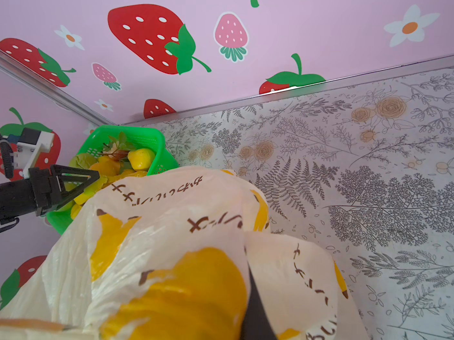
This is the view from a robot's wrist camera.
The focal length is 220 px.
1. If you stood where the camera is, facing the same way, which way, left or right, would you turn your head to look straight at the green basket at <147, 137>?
left
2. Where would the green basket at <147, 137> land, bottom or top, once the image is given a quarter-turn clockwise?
top
